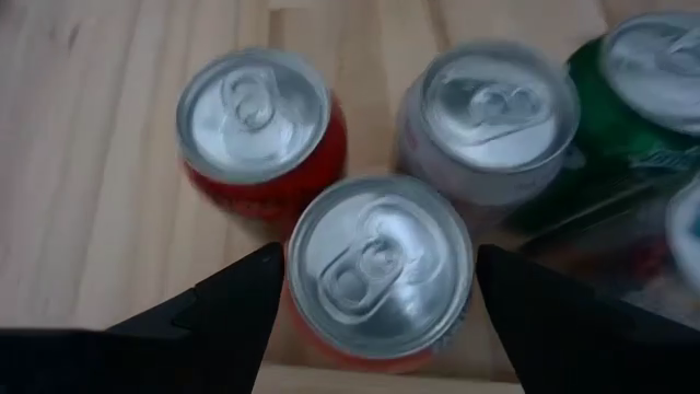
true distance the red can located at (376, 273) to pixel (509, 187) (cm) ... 5.9
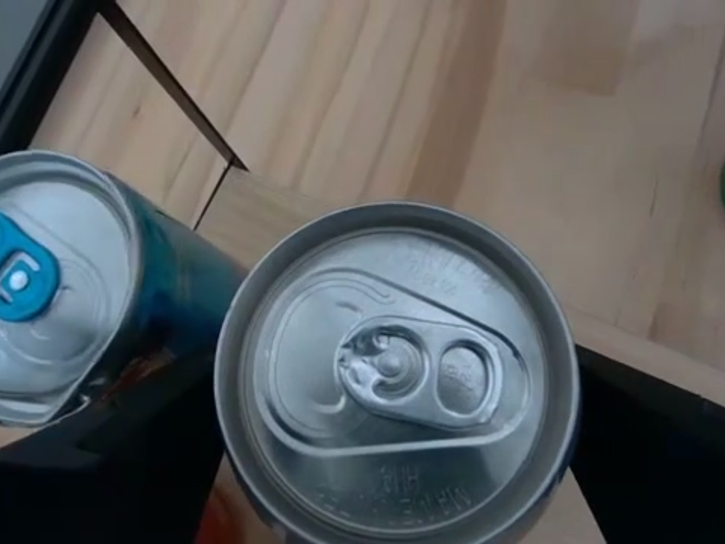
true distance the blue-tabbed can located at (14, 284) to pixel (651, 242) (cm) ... 27.1
